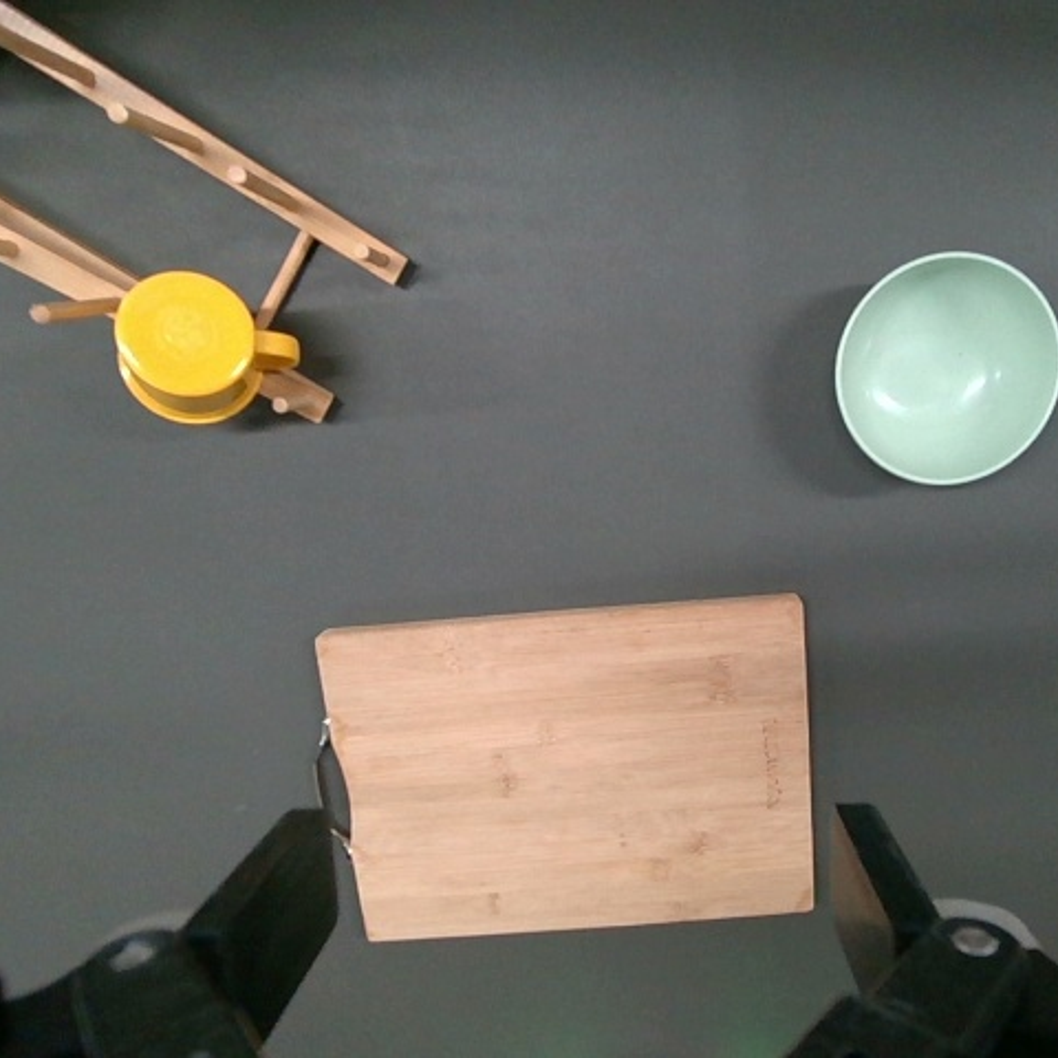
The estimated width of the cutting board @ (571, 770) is 32.5 centimetres.
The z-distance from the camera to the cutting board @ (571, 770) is 59.5 centimetres.
